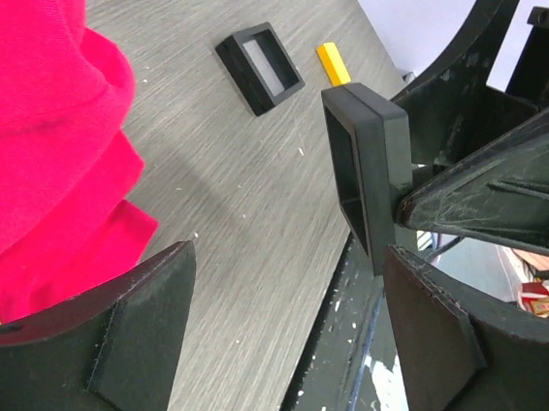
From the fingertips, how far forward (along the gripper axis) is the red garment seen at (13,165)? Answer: 2.6 cm ahead.
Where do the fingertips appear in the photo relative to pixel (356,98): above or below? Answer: The fingertips appear below pixel (356,98) in the photo.
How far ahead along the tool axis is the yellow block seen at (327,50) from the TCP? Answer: About 36.4 cm.
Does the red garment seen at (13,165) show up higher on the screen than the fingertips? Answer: Yes.
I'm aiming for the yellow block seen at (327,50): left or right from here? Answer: Right, as far as I can tell.
